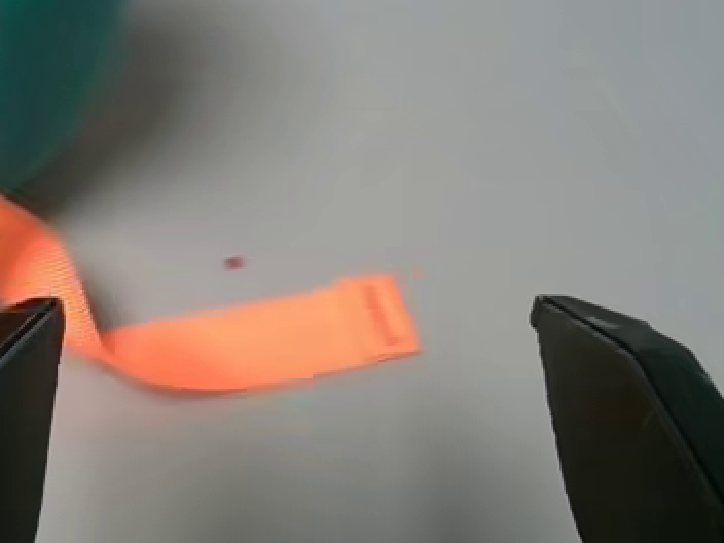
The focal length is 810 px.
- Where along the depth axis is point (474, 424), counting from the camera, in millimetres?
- 233 millimetres
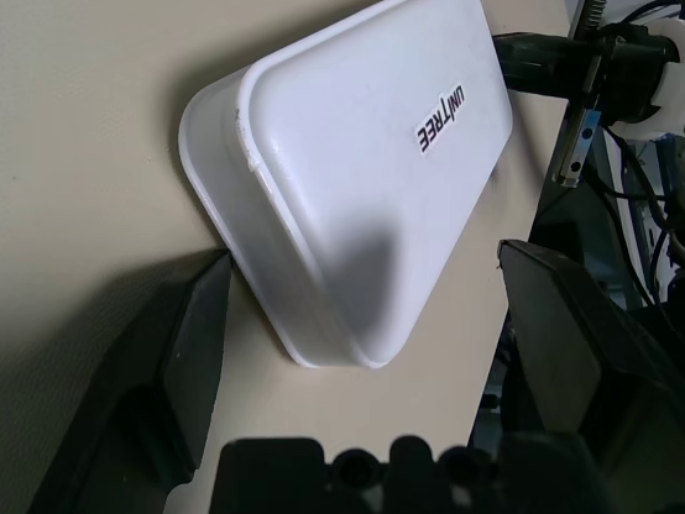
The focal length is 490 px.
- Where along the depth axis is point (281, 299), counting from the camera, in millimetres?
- 144 millimetres
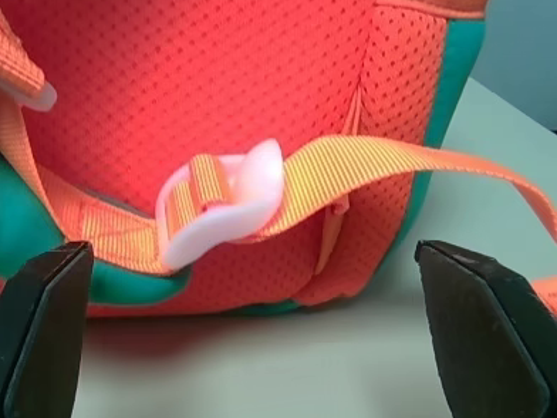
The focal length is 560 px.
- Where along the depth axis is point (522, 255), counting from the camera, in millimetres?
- 238 millimetres
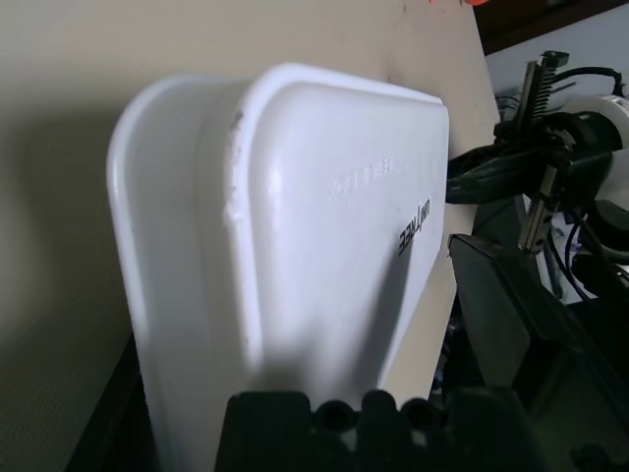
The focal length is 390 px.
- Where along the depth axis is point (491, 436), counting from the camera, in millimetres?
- 59 millimetres
